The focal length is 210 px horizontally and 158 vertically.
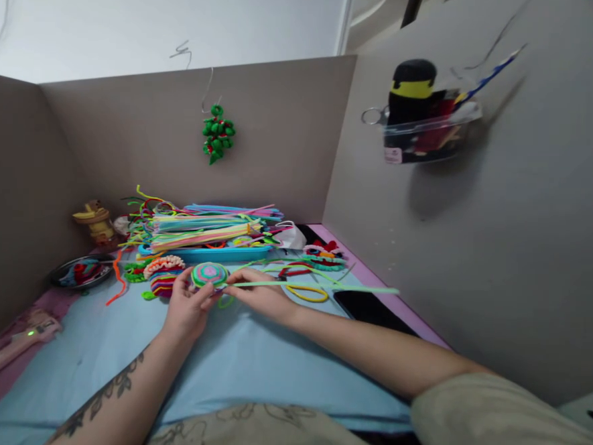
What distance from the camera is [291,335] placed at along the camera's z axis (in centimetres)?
38.7

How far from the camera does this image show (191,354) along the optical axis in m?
0.314

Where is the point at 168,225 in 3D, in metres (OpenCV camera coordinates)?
(-0.325, 0.012, 0.480)

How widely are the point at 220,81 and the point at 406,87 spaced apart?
1.488 feet

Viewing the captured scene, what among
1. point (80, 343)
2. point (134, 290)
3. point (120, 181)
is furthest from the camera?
point (120, 181)

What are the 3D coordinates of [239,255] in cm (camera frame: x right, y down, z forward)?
(-14.9, 11.5, 54.3)

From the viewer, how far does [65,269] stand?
0.371 m

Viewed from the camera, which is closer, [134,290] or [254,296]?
[254,296]

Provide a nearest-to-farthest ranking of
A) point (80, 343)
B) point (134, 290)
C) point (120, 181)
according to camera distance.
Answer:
point (80, 343)
point (134, 290)
point (120, 181)

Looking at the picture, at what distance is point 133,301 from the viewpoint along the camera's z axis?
0.377 m

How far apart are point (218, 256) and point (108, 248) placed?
1.240ft

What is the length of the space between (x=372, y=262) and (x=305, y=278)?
0.166 meters

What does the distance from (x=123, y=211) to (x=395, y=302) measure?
84.0 cm

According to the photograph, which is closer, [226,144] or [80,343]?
[80,343]

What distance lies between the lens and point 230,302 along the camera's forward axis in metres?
0.426

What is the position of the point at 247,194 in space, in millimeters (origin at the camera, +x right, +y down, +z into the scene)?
(-187, -147, 807)

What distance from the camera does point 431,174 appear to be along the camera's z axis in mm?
413

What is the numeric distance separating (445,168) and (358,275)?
1.125 ft

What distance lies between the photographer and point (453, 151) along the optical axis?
13.89 inches

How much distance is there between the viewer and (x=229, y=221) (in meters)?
0.587

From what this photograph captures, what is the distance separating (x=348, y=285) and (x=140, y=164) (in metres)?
0.723

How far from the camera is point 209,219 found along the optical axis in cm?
55.5
